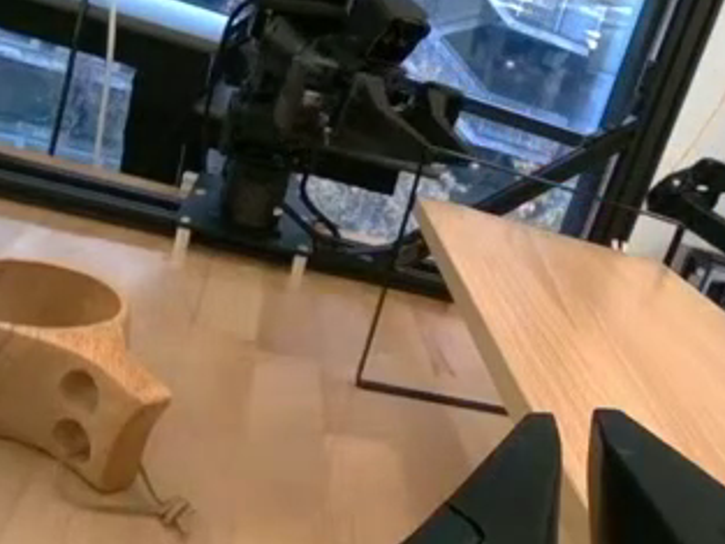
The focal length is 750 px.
**Which one is closer up, the point at (x=406, y=427) or the point at (x=260, y=54)? Return JSON.**
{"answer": "point at (x=406, y=427)"}

**Please tell me the depth of the point at (x=392, y=438) as seen from the camera. Use millimetres. Roughly is fine. Return JSON.**
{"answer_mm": 498}

**camera to the point at (x=260, y=98) distance pls
Use millimetres. Roughly is fine. Return JSON.**
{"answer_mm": 699}

**How far back from the lens is the point at (x=392, y=489) (millimetres)? Roughly is fine. Return JSON.**
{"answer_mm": 440}

**is the point at (x=154, y=93) behind the point at (x=350, y=515) depth-wise
Return JSON.**
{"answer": true}

**How far would I have to move to get from the point at (x=406, y=427) to the point at (x=392, y=438) in a straight line (millimetres)? Roughly is fine. Return JSON.**
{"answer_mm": 22}

